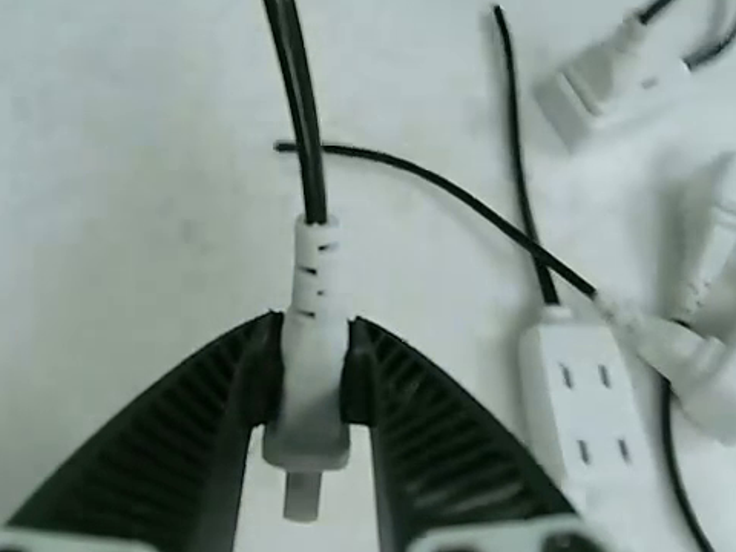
The distance from the camera to the outlet socket @ (584, 404) is 22 cm.
The two-prong plug @ (304, 431) appears at a camera distance of 13 cm.
The spot at pixel (295, 387) sits 12 cm from the camera.
Given the spot at pixel (123, 20) and the spot at pixel (712, 262), the farther one from the lens is the spot at pixel (123, 20).
